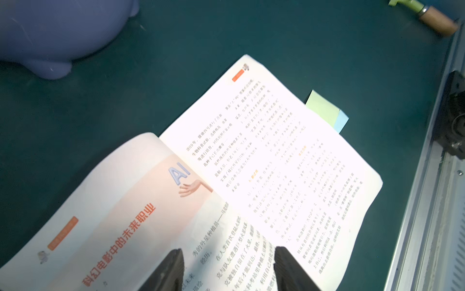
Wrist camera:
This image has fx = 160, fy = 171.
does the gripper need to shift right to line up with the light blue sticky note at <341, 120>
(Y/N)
Y
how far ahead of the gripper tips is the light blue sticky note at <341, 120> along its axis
Approx. 6.9 in
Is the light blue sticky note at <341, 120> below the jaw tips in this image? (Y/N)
N
